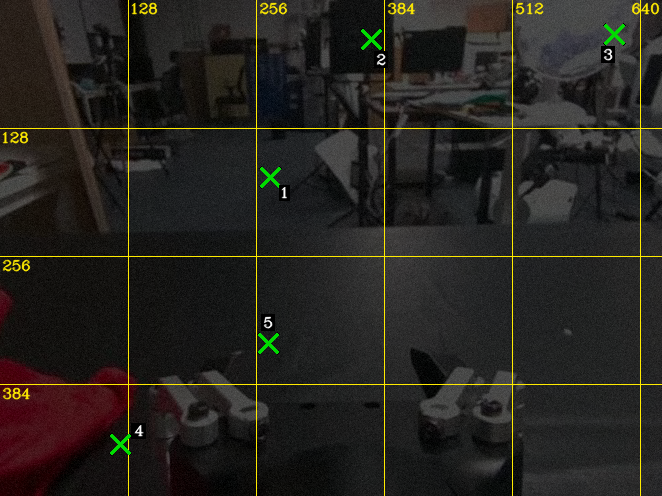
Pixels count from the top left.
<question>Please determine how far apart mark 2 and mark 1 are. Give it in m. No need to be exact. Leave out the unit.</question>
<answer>2.2</answer>
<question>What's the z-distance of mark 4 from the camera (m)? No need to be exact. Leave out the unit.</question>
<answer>0.3</answer>
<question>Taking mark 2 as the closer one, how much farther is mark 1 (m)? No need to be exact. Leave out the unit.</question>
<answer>2.0</answer>
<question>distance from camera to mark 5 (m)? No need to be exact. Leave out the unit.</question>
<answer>0.4</answer>
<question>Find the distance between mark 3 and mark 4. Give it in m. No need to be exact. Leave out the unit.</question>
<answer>1.6</answer>
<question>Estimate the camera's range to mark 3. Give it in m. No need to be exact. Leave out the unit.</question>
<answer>1.3</answer>
